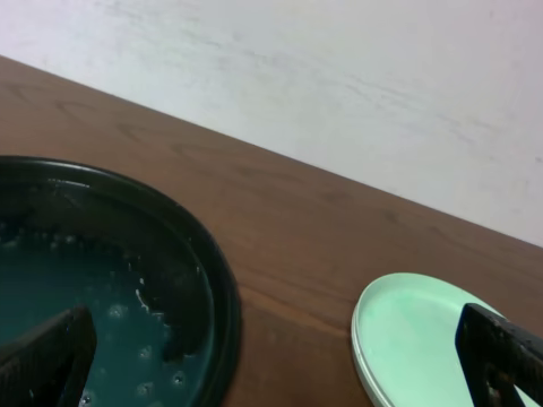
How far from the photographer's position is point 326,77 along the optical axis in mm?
536

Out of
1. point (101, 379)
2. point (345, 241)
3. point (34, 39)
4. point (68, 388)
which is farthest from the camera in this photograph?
point (34, 39)

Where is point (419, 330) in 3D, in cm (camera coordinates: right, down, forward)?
(14.3, 12.3, 35.5)

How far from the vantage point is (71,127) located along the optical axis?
1.687 feet

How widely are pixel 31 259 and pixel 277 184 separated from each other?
326 millimetres

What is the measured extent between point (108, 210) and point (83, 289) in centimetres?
10.8

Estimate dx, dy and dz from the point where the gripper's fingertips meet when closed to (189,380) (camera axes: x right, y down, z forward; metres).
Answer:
(-0.056, 0.089, 0.159)

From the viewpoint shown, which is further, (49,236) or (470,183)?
(470,183)

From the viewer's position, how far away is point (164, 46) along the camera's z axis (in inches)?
22.35

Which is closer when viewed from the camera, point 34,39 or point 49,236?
point 49,236

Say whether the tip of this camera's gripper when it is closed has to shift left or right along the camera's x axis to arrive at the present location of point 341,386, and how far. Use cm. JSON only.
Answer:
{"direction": "right", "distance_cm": 5.6}

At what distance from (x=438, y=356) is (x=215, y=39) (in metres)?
0.499

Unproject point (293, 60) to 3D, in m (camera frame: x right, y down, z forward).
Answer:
(0.032, -0.209, 0.534)

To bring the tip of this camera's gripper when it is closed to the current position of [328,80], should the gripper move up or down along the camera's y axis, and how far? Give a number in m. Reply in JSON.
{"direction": "up", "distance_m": 0.215}

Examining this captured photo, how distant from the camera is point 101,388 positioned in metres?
0.234

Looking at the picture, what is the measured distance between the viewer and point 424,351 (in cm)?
33.7

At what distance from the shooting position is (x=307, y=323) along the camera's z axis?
13.16 inches

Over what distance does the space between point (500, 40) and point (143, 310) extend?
53.3cm

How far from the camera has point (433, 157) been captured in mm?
565

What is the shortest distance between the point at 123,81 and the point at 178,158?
8.06 inches

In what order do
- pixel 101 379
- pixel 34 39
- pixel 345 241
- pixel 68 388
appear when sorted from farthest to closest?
pixel 34 39, pixel 345 241, pixel 101 379, pixel 68 388

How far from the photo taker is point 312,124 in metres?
0.574

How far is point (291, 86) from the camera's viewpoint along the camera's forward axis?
21.73 inches

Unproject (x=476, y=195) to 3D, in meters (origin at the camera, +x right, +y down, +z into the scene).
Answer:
(0.326, -0.014, 0.581)

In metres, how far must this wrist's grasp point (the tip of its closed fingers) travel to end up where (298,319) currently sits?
0.252

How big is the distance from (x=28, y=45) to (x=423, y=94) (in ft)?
2.162

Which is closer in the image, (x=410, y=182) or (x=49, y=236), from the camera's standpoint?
(x=49, y=236)
